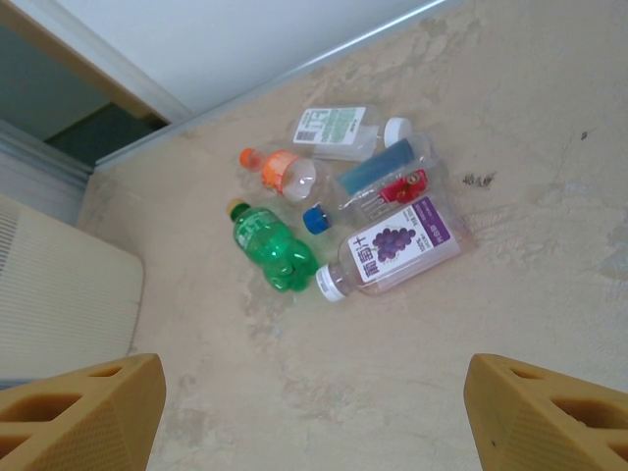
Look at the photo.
Q1. What's the spacing between the jaw tips and the grape juice bottle at (424,233)?
A) 29.4 centimeters
B) 5.0 centimeters
C) 9.0 centimeters
D) 16.3 centimeters
A1. A

Q2. The white cap at (397,130): how far in front of the fingers, along the direction the hand points?
A) 94.2 centimeters
B) 58.7 centimeters
C) 22.8 centimeters
D) 36.6 centimeters
A2. D

Q3. Is the fingertip distance to the green bottle at (287,260) shorter than 20 centimeters?
A) Yes
B) No
A3. B

Q4. Side of the white cap at (397,130) with respect to the end effector: left or right?
A) right
B) left
A4. A

